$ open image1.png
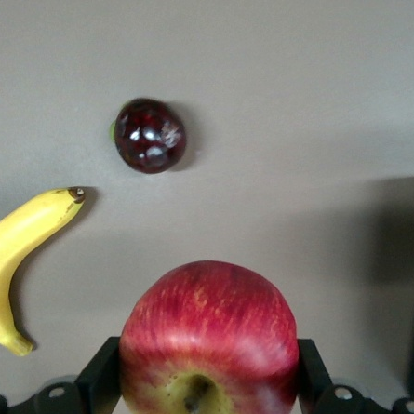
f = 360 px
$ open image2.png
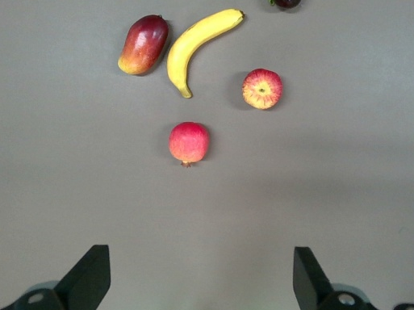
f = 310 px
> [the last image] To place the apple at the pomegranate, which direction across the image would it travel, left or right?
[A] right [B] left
B
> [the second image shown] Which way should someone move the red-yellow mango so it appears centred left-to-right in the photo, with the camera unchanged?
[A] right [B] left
A
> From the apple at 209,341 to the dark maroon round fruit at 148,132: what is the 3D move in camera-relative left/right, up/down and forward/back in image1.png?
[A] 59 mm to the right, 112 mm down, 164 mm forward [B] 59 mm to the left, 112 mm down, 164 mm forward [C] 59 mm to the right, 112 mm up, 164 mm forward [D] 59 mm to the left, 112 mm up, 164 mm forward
D
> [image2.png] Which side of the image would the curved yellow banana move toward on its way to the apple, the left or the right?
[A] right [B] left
A
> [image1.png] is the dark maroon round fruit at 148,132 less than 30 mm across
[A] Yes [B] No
B
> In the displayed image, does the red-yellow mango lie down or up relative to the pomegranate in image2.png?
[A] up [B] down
A
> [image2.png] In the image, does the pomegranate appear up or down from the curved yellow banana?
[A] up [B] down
B
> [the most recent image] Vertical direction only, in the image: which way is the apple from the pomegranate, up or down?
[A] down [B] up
B
